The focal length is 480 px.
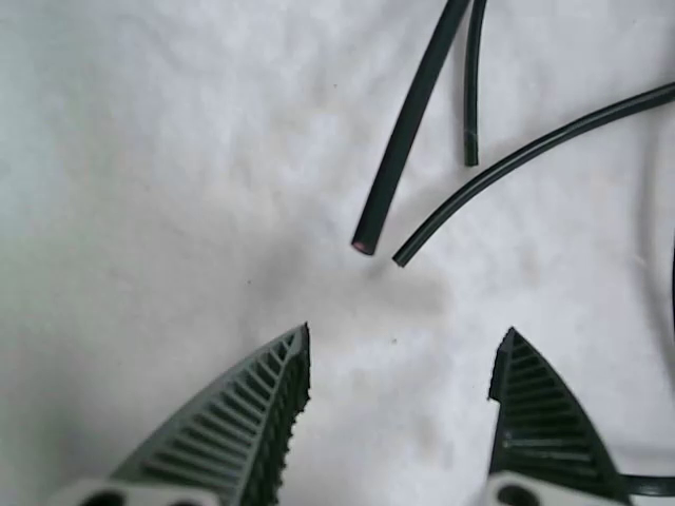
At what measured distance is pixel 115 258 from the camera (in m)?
0.15

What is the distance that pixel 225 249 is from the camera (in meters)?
0.15

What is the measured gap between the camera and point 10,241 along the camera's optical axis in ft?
0.52

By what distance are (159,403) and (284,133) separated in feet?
0.32

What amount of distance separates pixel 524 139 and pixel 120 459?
0.536ft

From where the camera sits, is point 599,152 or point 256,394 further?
point 599,152

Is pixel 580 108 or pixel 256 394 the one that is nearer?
pixel 256 394

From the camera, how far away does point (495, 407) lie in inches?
5.63

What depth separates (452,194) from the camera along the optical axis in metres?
0.14

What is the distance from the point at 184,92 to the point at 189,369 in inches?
3.42

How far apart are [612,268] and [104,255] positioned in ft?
0.50

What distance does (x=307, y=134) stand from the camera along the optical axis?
140mm

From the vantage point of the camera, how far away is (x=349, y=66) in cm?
13.6

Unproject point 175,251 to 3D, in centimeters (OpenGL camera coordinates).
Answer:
(-5.1, 0.0, -15.0)

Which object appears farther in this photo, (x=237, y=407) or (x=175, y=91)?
(x=175, y=91)

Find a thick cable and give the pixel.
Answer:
(406, 127)

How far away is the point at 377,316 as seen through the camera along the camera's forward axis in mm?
145

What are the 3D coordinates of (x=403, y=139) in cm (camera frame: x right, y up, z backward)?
(1.3, 2.3, -9.7)
